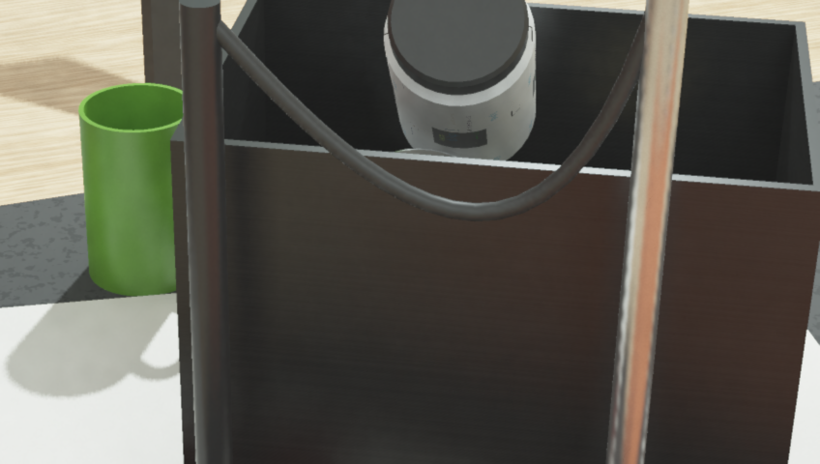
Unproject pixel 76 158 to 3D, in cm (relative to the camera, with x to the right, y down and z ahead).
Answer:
(-55.0, -12.2, 321.0)

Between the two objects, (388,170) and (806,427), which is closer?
(388,170)

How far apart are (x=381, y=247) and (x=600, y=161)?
22.2 cm

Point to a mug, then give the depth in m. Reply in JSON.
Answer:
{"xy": [130, 187], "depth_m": 1.170}

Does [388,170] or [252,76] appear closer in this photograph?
[252,76]

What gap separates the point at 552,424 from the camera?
94.8 centimetres

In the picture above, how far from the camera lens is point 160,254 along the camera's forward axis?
3.922ft

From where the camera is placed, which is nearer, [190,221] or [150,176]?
[190,221]

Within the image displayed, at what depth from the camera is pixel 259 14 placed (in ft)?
3.489

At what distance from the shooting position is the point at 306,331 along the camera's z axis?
94.1cm

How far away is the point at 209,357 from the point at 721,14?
3.045 metres

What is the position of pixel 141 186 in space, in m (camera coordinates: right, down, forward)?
(-0.161, -0.028, 1.170)

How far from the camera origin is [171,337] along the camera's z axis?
1.163 metres

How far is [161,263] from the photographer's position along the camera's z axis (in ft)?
3.933

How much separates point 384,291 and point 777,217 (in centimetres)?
18.7

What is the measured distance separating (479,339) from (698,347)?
10.4 cm

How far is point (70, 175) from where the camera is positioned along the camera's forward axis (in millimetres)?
3154

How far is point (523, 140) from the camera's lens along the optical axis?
3.429ft
